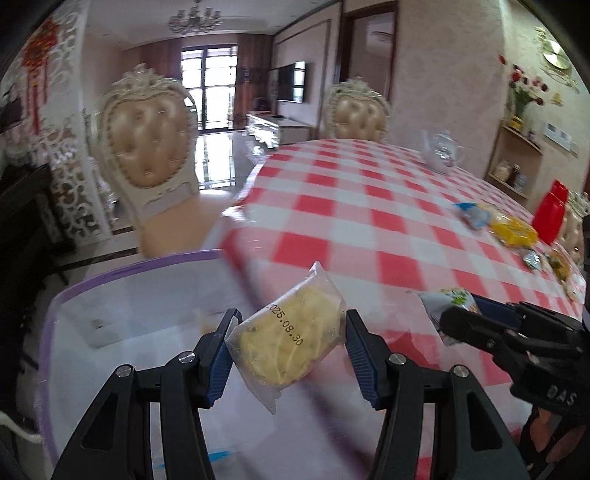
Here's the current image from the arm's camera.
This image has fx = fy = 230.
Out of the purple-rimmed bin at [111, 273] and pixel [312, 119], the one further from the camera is pixel [312, 119].
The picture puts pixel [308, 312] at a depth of 0.111 m.
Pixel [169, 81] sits 0.650 m from the camera.
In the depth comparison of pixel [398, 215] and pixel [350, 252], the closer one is pixel [350, 252].
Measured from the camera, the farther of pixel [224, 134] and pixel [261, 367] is pixel [224, 134].
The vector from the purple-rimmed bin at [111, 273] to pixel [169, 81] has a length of 0.924 m.
